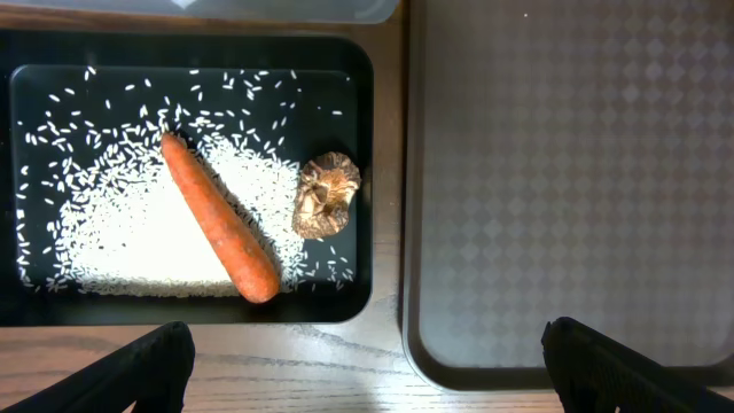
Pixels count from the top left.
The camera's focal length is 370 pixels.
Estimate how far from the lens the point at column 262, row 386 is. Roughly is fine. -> 29 cm
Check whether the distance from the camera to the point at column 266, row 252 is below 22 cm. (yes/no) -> no
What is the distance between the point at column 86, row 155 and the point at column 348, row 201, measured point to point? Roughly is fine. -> 20 cm
